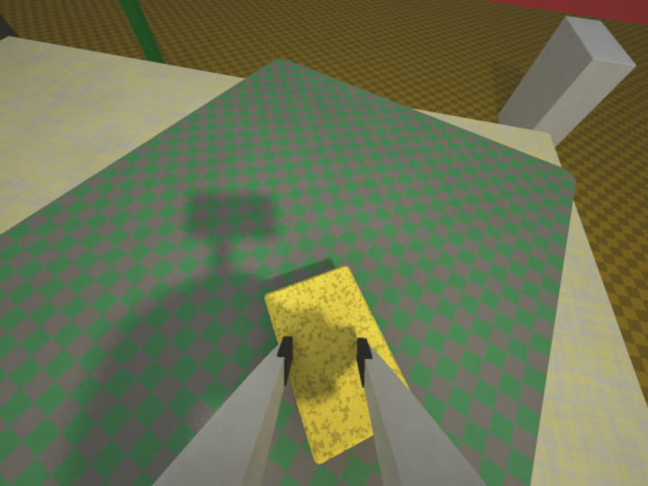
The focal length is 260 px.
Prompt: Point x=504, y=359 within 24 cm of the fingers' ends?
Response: Yes

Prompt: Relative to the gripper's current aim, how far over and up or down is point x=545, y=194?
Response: Right: 23 cm; up: 10 cm

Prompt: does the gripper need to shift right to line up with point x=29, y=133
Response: No

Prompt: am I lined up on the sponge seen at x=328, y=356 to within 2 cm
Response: Yes

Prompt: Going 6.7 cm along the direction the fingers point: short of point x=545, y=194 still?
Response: Yes

